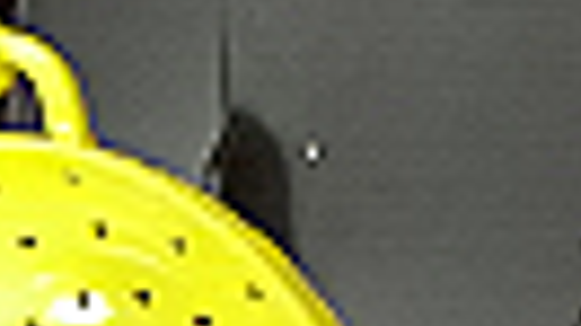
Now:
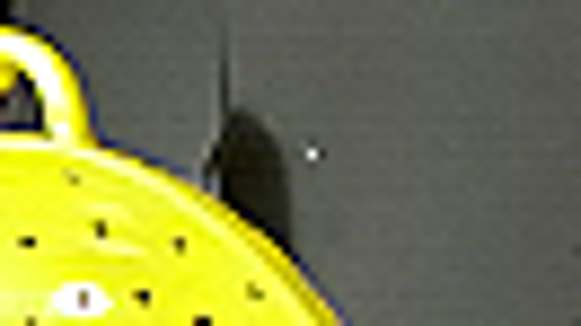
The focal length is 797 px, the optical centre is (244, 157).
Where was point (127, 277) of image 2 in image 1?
moved
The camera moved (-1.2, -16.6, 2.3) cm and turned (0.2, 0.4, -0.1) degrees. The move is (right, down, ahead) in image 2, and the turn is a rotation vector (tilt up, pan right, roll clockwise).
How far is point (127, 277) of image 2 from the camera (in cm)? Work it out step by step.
In image 1: it moved, so can't triangulate
Depth: about 15.1 cm
